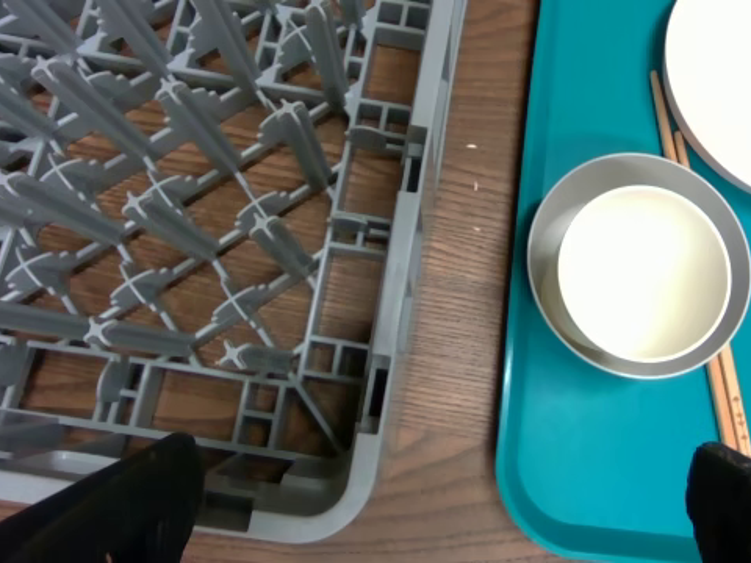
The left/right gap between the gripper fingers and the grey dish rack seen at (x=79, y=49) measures 21 cm to the left.
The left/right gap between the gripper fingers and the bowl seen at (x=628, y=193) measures 8 cm to the right.
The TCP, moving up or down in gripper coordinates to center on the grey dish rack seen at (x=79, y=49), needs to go 7 cm up.
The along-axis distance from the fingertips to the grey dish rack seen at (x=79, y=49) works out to 25 cm.
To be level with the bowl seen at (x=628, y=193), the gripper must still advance 15 cm.
